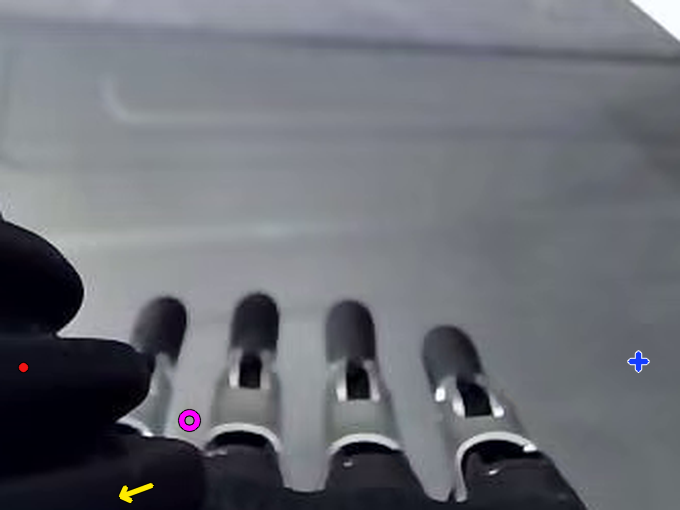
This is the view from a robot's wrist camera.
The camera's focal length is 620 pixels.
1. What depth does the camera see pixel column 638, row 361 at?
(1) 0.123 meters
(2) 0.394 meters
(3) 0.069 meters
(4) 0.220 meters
4
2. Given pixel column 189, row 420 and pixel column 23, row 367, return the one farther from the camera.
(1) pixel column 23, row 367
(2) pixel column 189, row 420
2
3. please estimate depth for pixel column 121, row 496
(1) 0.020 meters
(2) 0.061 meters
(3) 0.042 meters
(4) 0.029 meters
2
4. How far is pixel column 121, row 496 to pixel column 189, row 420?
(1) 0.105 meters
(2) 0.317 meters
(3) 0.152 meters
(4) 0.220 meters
1
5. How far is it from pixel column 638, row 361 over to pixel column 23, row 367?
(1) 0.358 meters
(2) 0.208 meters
2
